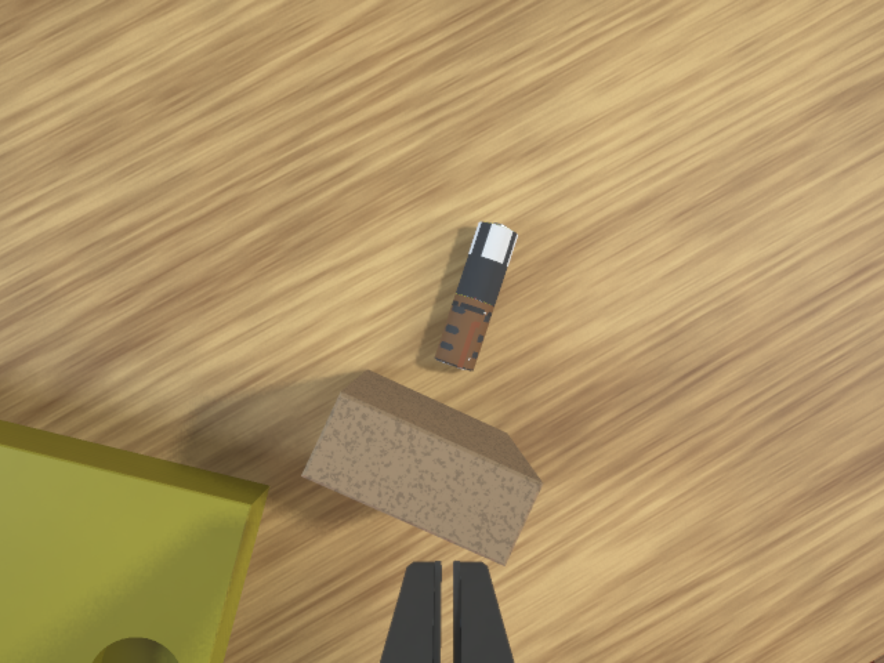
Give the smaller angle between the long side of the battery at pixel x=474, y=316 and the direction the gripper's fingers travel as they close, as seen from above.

72 deg.

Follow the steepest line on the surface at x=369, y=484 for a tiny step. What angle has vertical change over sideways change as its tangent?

0 deg.

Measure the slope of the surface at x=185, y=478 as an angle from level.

90 deg.

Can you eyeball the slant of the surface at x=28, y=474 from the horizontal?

0 deg.

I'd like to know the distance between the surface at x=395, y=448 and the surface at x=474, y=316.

7 centimeters.

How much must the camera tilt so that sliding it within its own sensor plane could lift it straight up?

88 deg.

